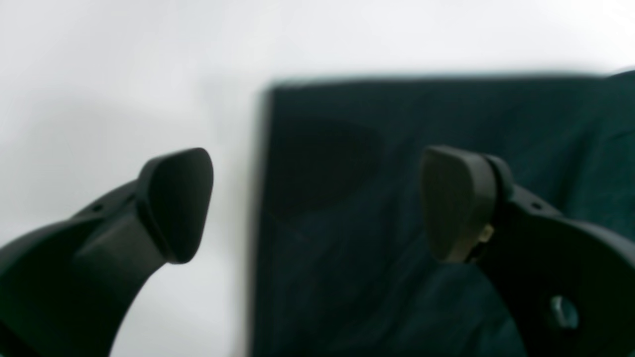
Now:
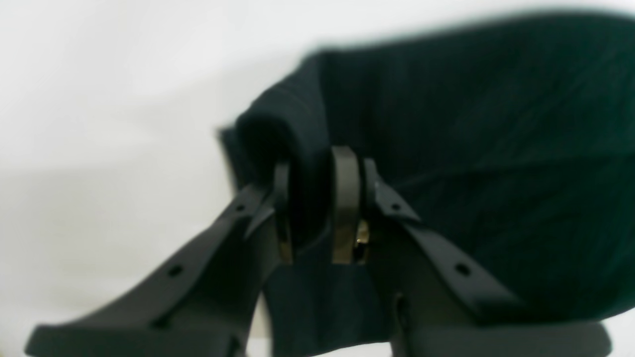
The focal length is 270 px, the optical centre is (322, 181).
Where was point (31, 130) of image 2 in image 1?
out of view
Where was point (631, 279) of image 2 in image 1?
out of view
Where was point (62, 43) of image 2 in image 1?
[72, 106]
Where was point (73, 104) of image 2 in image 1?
[63, 175]
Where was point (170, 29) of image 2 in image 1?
[218, 127]
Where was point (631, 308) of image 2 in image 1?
out of view
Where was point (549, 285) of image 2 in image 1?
out of view
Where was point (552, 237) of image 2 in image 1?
out of view
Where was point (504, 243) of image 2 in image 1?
out of view
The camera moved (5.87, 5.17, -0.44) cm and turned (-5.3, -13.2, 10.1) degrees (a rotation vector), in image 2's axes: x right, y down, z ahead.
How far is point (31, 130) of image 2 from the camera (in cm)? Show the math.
Match in image 1: out of view, so can't triangulate
Estimated depth ~ 17.3 cm
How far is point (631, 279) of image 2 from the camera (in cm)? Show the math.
Match in image 1: out of view, so can't triangulate
Estimated depth ~ 14.5 cm
